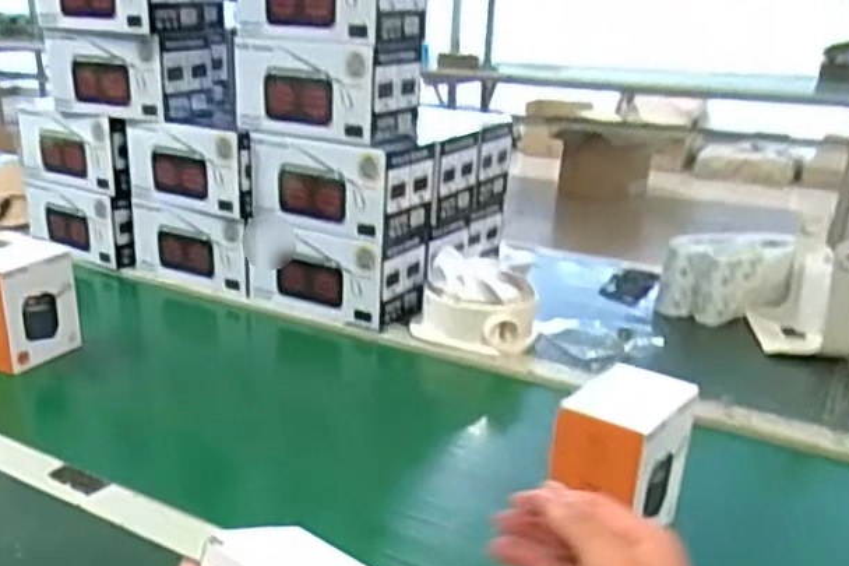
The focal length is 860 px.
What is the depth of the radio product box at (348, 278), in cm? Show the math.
Opposite edges: (249, 267), (422, 291)
True span ≈ 21.2 cm
Span in pixels = √((422 − 249)² + (291 − 267)²) = 175 px
Depth = focal length × true span / span in pixels = 860 × 21.2 / 175 = 104.2 cm
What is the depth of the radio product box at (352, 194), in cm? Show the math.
Opposite edges: (252, 190), (431, 201)
True span ≈ 21.0 cm
Span in pixels = √((431 − 252)² + (201 − 190)²) = 179 px
Depth = focal length × true span / span in pixels = 860 × 21.0 / 179 = 100.9 cm
